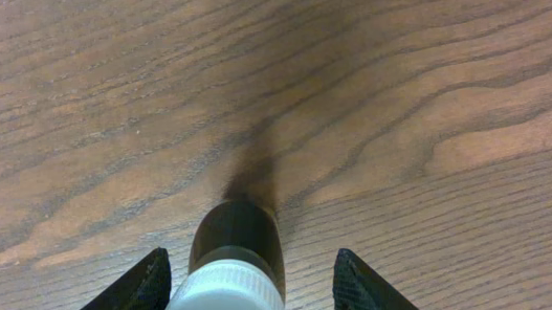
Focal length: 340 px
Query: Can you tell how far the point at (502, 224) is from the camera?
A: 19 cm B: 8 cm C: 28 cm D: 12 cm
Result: A: 19 cm
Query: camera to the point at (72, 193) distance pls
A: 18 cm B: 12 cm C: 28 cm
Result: A: 18 cm
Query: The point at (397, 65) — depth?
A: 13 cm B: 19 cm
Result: B: 19 cm
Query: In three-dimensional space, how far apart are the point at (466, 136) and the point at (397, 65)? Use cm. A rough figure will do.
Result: 5 cm
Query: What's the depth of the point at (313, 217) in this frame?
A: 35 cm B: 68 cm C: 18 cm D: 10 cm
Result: C: 18 cm
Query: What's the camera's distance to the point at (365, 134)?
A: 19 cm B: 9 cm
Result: A: 19 cm
